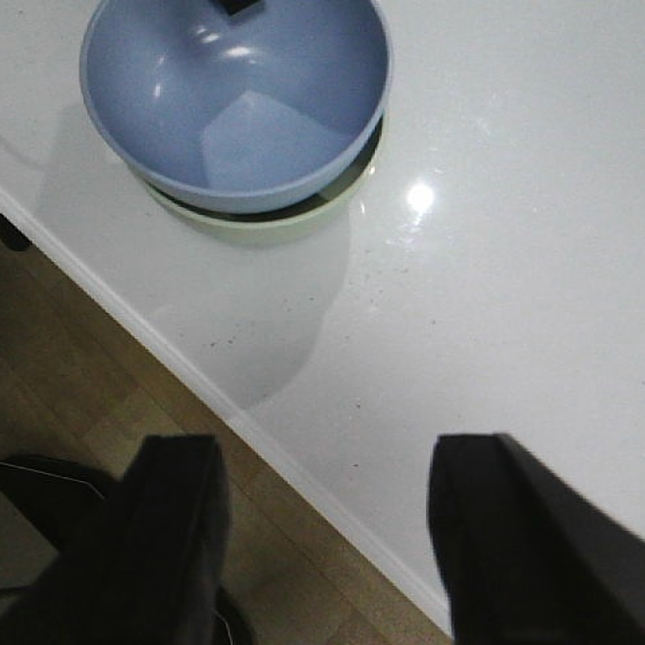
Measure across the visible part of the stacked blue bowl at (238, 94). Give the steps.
True size: about 12.8 cm
Edge pixels: (88, 112), (384, 112)
Size in the image = 384 - 88 = 296 px
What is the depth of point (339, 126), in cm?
35.2
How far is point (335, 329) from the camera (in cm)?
34.8
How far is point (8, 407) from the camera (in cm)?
111.2
